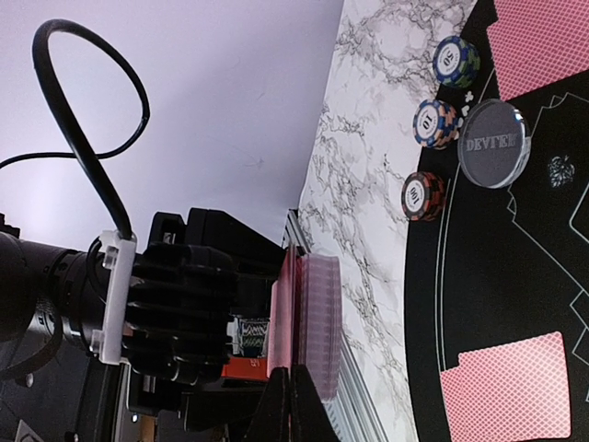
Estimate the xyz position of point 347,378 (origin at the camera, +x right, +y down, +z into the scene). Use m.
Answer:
(0.078, 0.205, 0.368)

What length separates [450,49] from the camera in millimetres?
196

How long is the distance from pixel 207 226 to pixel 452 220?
0.180 m

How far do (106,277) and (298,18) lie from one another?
52.9 cm

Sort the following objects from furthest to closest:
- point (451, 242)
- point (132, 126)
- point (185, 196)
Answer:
point (185, 196), point (132, 126), point (451, 242)

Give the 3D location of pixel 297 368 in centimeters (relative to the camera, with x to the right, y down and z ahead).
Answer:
(0.3, 4.5, 8.7)

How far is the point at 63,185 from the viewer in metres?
0.584

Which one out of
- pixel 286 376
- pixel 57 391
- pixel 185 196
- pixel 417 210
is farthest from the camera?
pixel 57 391

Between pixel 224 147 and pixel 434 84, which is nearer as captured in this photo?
pixel 434 84

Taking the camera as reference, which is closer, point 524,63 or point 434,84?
point 524,63

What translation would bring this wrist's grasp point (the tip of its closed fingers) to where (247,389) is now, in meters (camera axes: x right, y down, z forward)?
(-0.020, 0.031, 0.044)

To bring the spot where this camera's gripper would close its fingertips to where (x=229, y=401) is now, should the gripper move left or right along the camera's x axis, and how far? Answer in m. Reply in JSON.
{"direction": "left", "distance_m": 0.028}

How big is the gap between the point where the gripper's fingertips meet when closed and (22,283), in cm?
12.5

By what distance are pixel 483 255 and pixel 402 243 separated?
0.105 meters

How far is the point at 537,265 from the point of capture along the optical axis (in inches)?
5.64

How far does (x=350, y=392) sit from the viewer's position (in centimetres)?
35.6

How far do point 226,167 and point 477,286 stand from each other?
1.761 feet

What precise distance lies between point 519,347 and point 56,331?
25.2 centimetres

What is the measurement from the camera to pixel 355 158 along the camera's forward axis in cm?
39.9

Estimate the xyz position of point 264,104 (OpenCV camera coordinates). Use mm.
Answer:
(-42, -216, 573)

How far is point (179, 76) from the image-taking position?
0.513m

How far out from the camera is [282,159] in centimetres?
64.8

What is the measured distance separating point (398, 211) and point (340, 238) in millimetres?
138

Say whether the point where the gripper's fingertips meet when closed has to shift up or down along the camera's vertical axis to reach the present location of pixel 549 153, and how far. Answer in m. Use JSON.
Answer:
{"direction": "up", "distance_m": 0.090}

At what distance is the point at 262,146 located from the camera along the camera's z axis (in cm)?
62.3

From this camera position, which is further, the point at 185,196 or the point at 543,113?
the point at 185,196

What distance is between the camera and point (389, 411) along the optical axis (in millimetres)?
269
